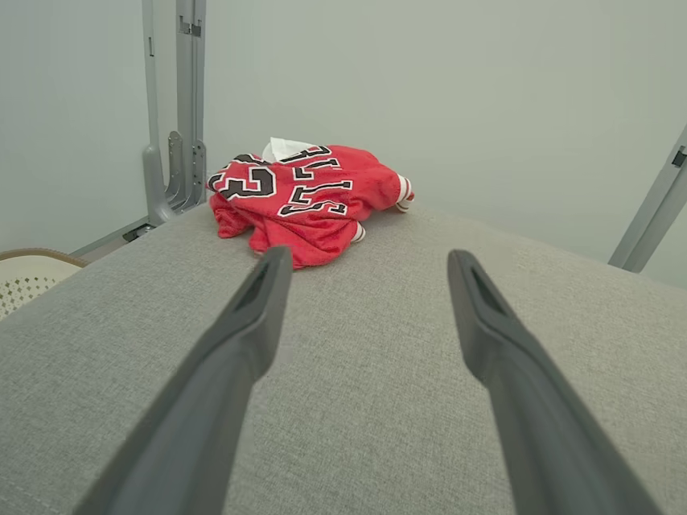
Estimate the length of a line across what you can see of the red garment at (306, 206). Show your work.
Actual size ≈ 20.2 cm
Edges: (216, 218), (413, 194)
Size in the image = √((413 − 216)² + (218 − 194)²) = 198 px
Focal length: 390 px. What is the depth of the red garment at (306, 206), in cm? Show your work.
Depth = focal length × actual size / size in the image = 390 × 20.2 / 198 = 39.8 cm
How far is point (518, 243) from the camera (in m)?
0.47
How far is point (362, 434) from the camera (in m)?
0.22
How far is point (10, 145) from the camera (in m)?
0.54
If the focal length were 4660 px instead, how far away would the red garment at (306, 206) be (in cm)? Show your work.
Depth = focal length × actual size / size in the image = 4660 × 20.2 / 198 = 475.4 cm
